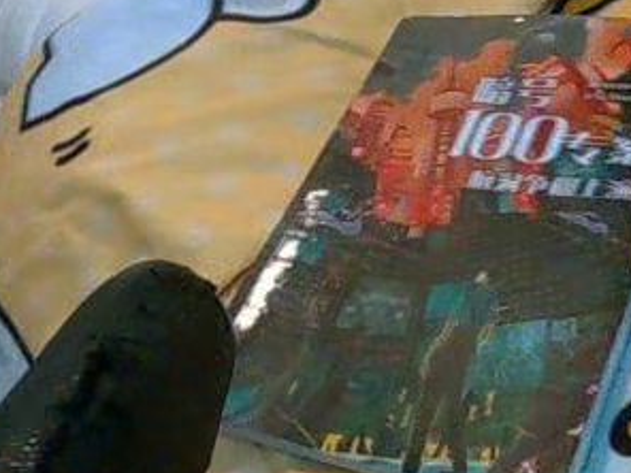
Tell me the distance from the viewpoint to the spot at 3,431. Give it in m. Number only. 0.070
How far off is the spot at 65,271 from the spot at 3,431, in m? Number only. 0.313
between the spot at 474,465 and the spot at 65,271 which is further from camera spot at 65,271
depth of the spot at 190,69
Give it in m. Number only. 0.395
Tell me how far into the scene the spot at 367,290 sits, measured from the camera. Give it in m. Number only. 0.304
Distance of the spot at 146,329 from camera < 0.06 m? No
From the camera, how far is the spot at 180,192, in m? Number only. 0.364
